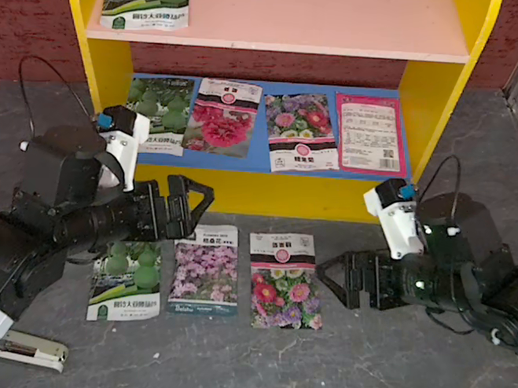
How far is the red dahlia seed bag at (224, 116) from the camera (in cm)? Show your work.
Edges: (193, 110), (255, 123)
Real span ≈ 10.9 cm
Apparent span = √((255 - 193)² + (123 - 110)²) = 63 px
Focal length ≈ 570 px
Distance from the camera = focal length · real span / apparent span = 570 · 10.9 / 63 = 98.6 cm
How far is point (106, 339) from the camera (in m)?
0.891
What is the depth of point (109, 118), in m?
0.614
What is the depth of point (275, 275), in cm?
96.2
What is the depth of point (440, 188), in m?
1.088
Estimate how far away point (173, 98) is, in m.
1.012
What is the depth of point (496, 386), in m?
0.851
